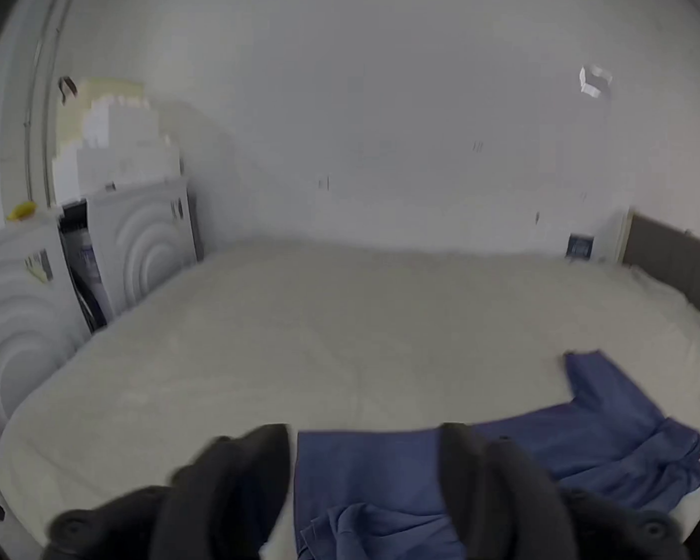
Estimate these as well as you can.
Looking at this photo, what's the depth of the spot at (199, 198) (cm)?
Looks like 122.0 cm.

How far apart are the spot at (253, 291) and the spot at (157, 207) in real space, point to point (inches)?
Roughly 22.8 in in a straight line.

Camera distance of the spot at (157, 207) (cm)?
It's about 89.1 cm away.

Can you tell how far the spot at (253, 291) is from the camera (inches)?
Around 28.5 in.

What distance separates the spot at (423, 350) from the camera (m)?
Depth: 0.498 m.

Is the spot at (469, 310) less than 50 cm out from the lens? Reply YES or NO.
NO.

